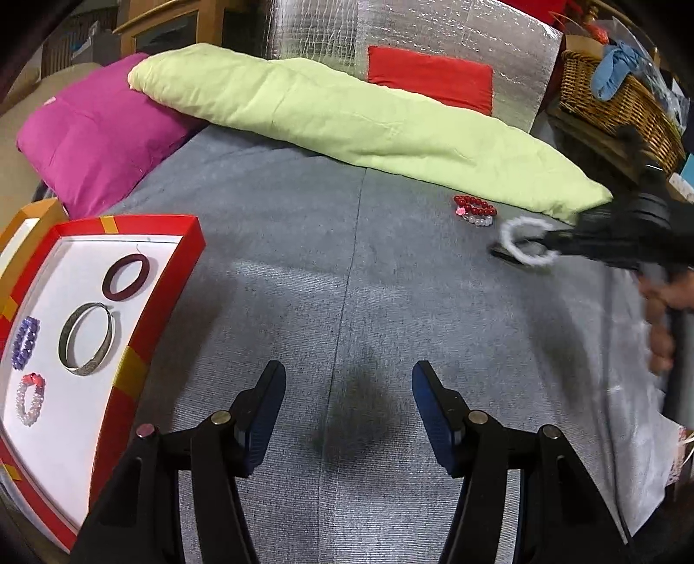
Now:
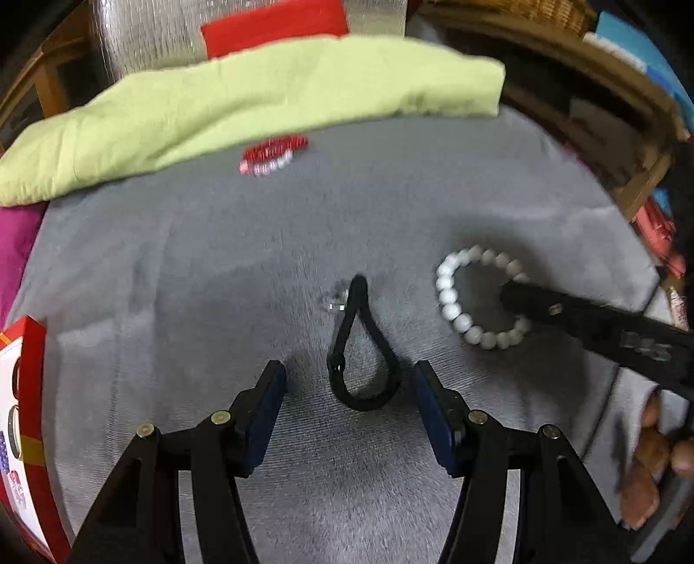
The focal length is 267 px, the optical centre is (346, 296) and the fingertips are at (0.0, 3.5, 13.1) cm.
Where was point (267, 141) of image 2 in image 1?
[468, 196]
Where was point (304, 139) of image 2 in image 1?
[495, 210]
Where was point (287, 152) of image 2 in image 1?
[489, 216]
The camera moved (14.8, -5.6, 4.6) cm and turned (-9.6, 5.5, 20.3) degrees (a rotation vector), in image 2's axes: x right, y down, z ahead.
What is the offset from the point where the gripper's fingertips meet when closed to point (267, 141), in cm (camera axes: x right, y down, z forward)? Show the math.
In image 1: (468, 196)
Lens distortion: too large to triangulate
Depth by eye ~ 23.6 cm
Right of the camera ~ -8.2 cm
Down from the camera ~ -16.3 cm
From the fingertips = (right, down, depth) - fingertips = (-8.2, -16.3, 23.6) - (0.0, 3.5, 13.1) = (-8.2, -19.8, 10.5) cm
Would the fingertips close on that exact spot? no
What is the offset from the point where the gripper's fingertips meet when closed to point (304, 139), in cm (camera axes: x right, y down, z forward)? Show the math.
In image 1: (495, 210)
Lens distortion: too large to triangulate
Depth by eye ~ 23.4 cm
Right of the camera ~ -4.2 cm
Down from the camera ~ -16.0 cm
From the fingertips = (right, down, depth) - fingertips = (-4.2, -16.0, 23.4) - (0.0, 3.5, 13.1) = (-4.2, -19.5, 10.3) cm
Would the fingertips close on that exact spot? no
